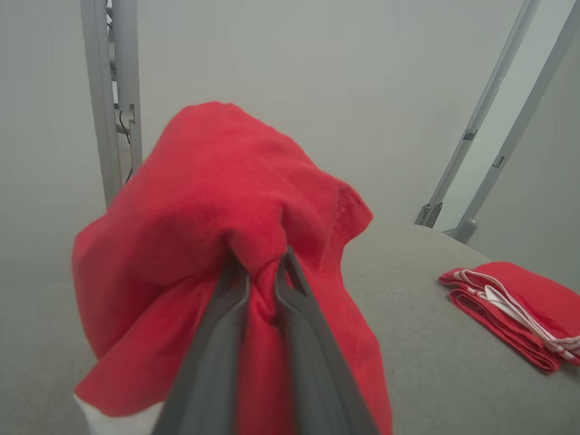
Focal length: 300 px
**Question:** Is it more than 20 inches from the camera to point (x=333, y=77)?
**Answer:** Yes

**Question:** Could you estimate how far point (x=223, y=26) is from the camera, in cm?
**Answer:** That's 49.6 centimeters.

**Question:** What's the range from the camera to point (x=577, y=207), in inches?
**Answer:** 30.9 inches from the camera.

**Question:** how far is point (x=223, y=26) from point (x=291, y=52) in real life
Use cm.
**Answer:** roughly 14.5 centimeters

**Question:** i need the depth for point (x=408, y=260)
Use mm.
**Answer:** About 491 millimeters.

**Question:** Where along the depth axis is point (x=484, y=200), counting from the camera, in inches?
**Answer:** Looks like 38.6 inches.

